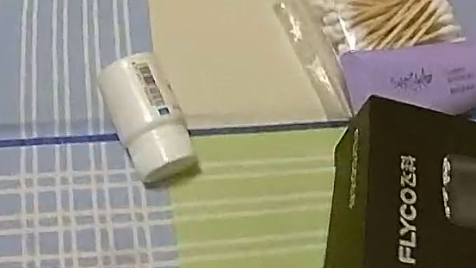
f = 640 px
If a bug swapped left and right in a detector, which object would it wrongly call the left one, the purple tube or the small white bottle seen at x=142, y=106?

the purple tube

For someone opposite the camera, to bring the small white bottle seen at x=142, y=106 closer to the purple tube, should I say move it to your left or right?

left

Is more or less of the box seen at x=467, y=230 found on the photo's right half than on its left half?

more

